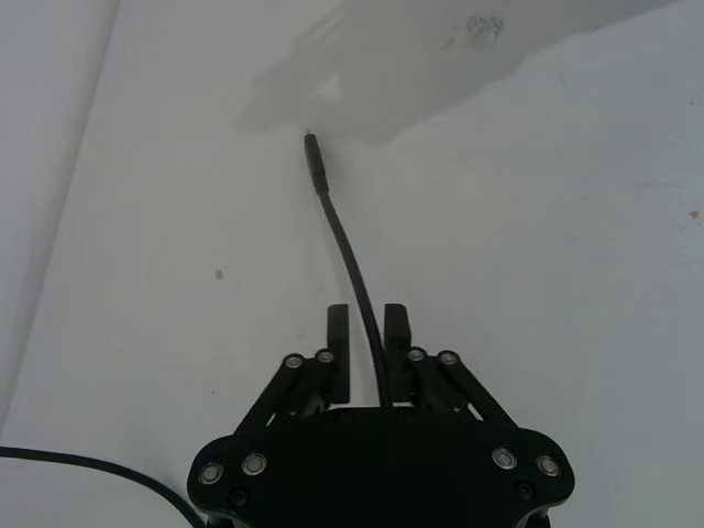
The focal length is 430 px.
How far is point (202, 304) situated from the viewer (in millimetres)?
257

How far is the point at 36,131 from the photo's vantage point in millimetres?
350

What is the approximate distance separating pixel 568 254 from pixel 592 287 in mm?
17

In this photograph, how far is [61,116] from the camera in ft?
1.200

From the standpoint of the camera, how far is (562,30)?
8.68 inches

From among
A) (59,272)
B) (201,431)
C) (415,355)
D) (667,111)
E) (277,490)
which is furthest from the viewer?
(59,272)

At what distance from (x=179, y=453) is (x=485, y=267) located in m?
0.189

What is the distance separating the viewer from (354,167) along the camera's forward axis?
9.47 inches

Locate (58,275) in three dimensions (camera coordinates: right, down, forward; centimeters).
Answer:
(-21.9, 0.7, 32.1)

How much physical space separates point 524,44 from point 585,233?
10.9 centimetres

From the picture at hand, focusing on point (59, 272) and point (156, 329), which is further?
point (59, 272)

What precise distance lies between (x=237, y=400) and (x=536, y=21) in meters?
0.256

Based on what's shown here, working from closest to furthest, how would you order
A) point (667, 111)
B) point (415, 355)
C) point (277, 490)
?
1. point (277, 490)
2. point (415, 355)
3. point (667, 111)

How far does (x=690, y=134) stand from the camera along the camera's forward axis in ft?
0.615

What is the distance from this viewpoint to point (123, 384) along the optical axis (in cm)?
26.7

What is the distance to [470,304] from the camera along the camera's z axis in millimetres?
198

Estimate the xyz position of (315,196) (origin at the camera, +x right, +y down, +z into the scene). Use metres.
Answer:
(-0.020, -0.040, 0.247)

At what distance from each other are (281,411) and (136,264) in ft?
0.665

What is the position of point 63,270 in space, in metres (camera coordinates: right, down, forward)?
(-0.215, 0.003, 0.321)

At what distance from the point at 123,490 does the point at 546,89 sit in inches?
12.51

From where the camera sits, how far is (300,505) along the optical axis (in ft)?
0.307

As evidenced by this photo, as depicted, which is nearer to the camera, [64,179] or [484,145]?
[484,145]

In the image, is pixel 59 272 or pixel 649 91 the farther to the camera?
pixel 59 272
